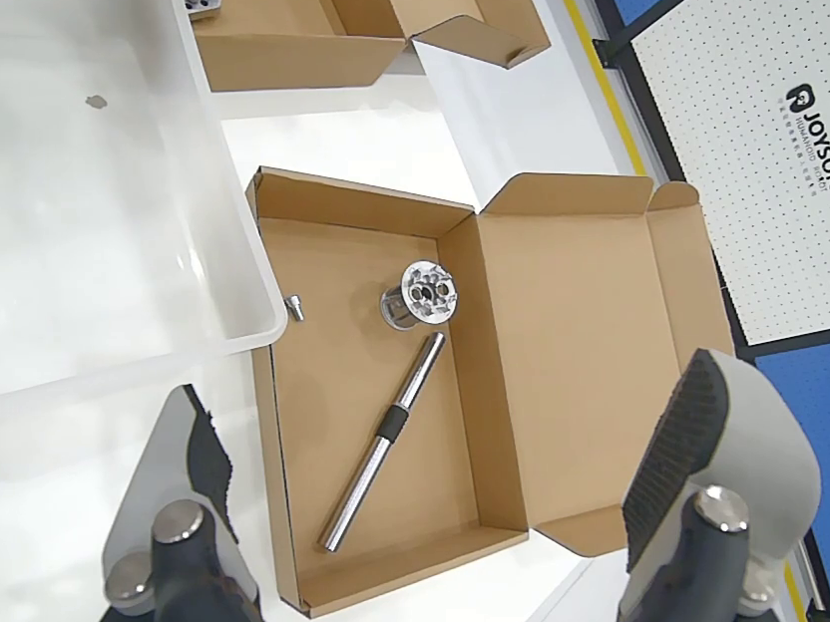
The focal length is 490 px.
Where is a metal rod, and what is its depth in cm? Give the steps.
Pixel: (393, 422)
Endpoints: (325, 548), (441, 332)
Apparent size = √((441 - 325)² + (548 - 332)²) = 245 px
Real size ≈ 21.1 cm
Depth = focal length × real size / apparent size = 490 × 21.1 / 245 = 42.2 cm
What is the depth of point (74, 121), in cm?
33.3
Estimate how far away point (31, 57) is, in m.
0.321
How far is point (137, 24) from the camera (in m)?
0.347
